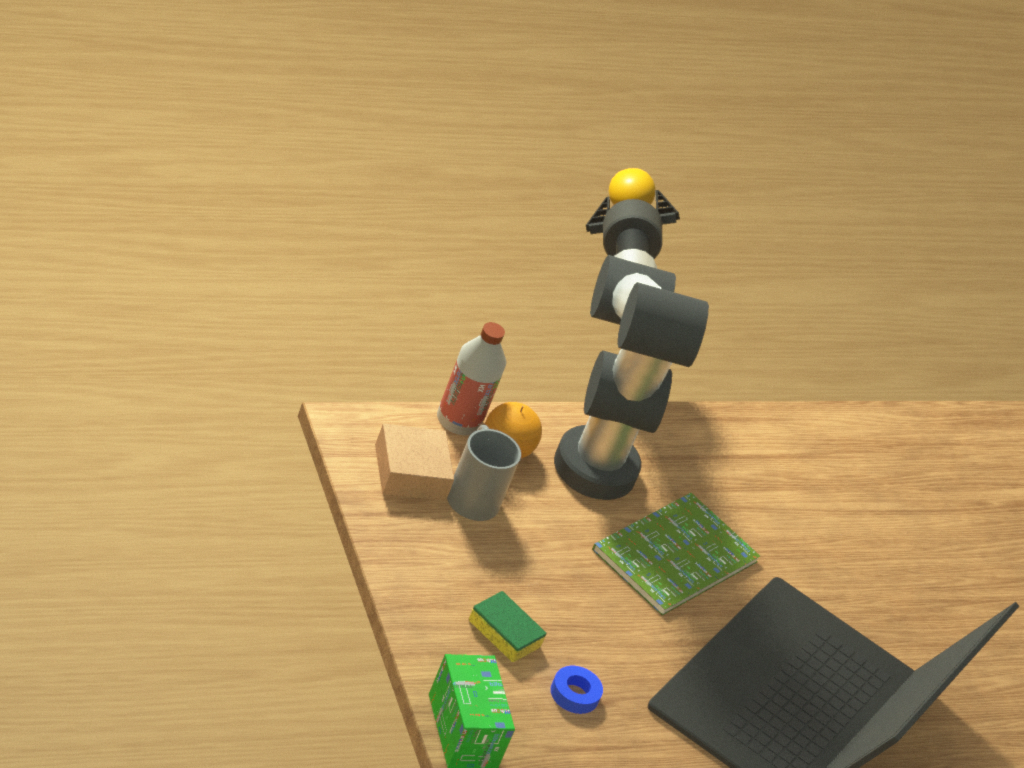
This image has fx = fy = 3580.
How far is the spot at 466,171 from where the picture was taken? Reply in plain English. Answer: Roughly 6.24 m.
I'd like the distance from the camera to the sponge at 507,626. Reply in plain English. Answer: Roughly 4.55 m from the viewpoint.
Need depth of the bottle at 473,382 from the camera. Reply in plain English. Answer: It's 4.77 m away.
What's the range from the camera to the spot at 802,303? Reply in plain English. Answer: Around 6.25 m.
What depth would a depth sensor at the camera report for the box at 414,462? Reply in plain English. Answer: About 4.70 m from the camera.
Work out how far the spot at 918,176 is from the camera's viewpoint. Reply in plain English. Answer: I'd say 6.62 m.
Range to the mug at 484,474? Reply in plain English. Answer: 4.66 m, roughly.
